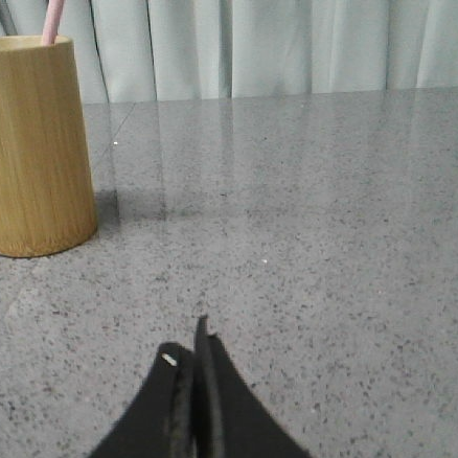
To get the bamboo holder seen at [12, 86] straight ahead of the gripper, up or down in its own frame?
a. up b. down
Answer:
a
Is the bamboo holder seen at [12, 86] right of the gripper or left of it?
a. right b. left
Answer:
b
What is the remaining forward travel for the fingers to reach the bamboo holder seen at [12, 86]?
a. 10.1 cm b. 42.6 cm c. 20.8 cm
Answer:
c
